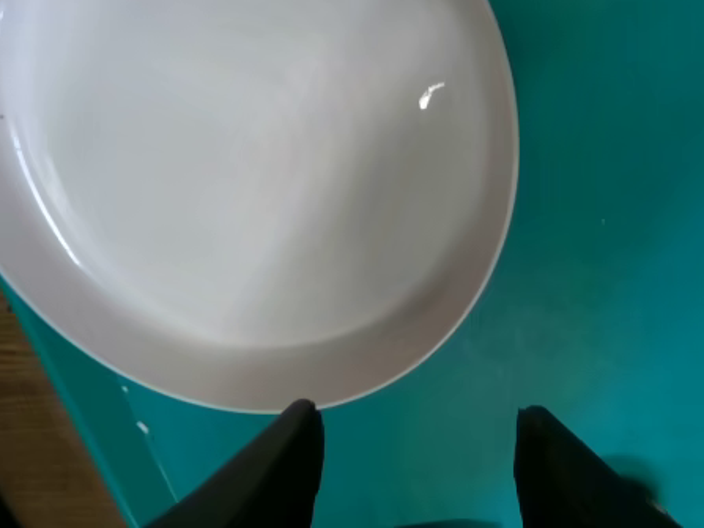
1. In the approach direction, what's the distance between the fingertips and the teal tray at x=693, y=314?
7.4 centimetres
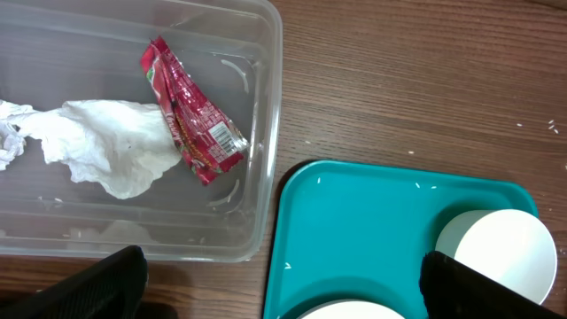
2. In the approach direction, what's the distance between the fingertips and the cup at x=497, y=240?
18.1 centimetres
